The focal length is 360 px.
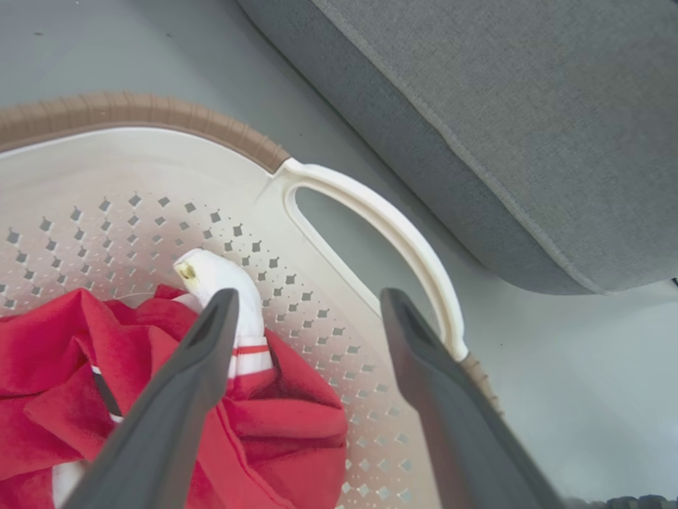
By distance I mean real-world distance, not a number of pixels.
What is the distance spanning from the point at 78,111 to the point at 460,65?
26.6 cm

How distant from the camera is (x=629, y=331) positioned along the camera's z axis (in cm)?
60.1

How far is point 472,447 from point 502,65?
28.3cm

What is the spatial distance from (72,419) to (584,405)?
0.57m

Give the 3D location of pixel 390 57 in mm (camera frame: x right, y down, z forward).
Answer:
(43, -165, 303)

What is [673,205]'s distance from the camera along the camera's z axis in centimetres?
26.9

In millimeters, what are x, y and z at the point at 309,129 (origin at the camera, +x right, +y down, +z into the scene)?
(-35, -145, 417)

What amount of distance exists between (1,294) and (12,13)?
29.3 centimetres

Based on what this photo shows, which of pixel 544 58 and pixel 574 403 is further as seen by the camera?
pixel 574 403

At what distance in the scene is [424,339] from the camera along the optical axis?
0.09 meters

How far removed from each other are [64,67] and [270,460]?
1.140 ft

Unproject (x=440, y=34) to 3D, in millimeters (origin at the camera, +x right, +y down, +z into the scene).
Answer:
(76, -167, 274)

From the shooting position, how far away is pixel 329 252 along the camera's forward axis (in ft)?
0.56

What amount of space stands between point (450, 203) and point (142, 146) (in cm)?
30.5

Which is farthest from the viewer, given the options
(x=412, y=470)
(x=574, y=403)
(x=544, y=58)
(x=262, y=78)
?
(x=574, y=403)

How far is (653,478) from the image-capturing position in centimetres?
51.1

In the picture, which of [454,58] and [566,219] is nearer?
[454,58]

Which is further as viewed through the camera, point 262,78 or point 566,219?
point 262,78

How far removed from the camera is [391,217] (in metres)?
0.15

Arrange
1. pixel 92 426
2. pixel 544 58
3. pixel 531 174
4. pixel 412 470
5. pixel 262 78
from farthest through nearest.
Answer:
1. pixel 262 78
2. pixel 531 174
3. pixel 544 58
4. pixel 412 470
5. pixel 92 426

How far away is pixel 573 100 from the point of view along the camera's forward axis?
25.9 centimetres

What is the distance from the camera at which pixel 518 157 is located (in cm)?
30.1

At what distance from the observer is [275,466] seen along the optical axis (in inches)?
6.55
